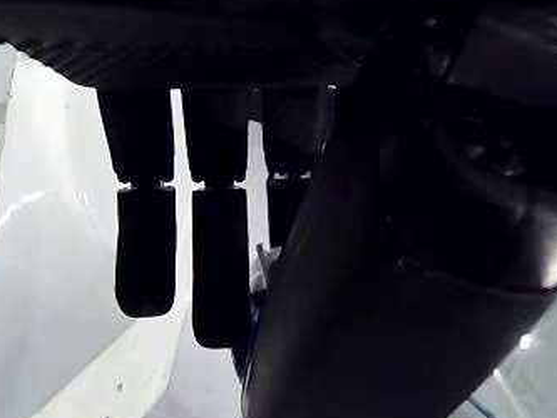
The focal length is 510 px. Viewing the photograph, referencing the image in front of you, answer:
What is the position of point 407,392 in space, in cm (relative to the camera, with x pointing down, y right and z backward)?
(2.1, 1.5, -5.7)

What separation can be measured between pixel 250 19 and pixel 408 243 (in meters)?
0.030

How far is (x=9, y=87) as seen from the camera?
19.4 centimetres

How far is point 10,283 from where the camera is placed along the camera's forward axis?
0.234 meters

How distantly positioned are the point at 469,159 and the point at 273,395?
1.58 inches

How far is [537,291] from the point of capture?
0.045 meters

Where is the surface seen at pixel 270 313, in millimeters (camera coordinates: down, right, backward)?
(13, -1, -64)

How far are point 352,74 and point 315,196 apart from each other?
0.063 ft

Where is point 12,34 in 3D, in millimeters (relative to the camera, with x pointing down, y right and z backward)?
(-21, -33, -67)

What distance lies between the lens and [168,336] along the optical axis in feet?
1.930

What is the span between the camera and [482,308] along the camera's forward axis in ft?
0.152

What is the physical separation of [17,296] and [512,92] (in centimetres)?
25.2

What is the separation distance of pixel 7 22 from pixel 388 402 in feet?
0.207

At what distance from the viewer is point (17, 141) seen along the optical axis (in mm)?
221

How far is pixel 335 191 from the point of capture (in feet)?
0.166

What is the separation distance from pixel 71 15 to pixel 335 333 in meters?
0.046

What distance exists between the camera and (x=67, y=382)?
0.328m

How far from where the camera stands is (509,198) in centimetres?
4.1
